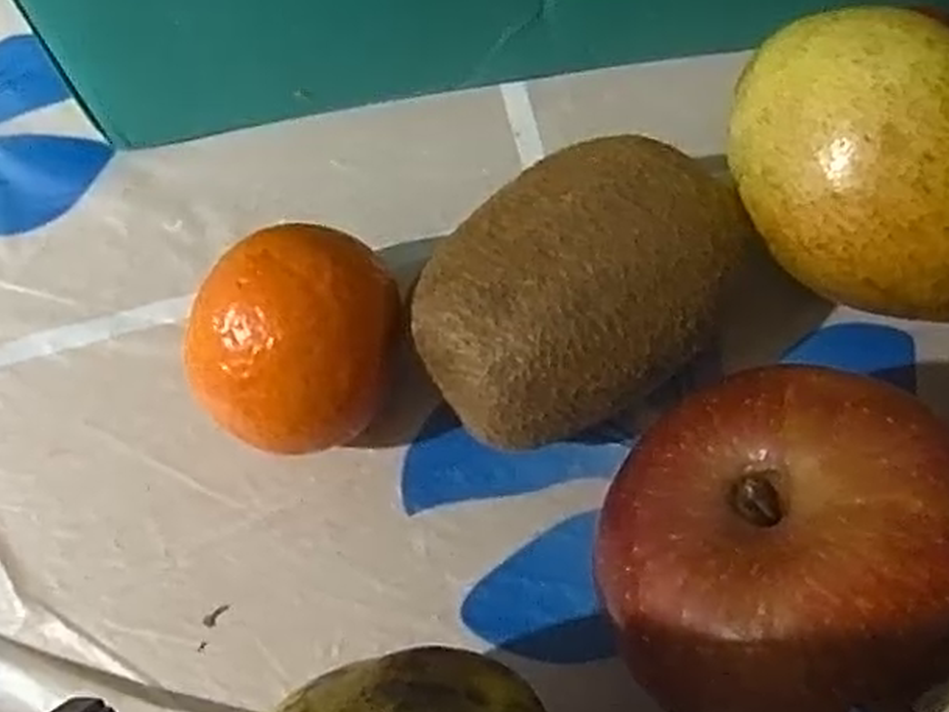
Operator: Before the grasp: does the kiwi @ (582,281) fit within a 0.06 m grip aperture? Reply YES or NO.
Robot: YES
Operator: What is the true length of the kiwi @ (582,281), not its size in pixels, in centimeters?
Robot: ~6.5 cm
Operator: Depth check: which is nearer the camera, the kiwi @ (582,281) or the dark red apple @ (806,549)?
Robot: the dark red apple
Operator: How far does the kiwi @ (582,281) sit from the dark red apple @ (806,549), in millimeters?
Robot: ~63 mm
